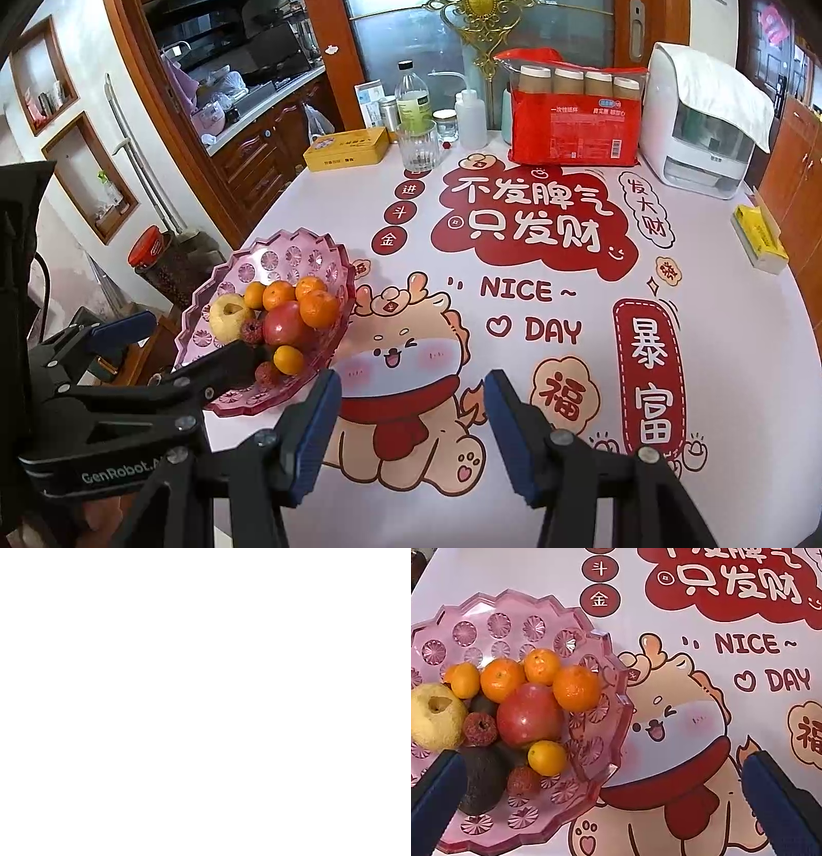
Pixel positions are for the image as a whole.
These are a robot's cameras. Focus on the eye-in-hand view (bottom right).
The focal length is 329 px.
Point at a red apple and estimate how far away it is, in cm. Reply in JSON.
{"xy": [530, 716], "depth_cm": 27.9}
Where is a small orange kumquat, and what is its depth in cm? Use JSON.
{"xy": [547, 758], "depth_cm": 27.1}
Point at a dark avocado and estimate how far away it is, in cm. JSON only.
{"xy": [483, 782], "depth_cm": 23.3}
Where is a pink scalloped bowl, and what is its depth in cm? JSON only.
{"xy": [475, 641], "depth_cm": 36.5}
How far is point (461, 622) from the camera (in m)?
0.357
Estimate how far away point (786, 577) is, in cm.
47.9
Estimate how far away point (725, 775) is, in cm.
30.6
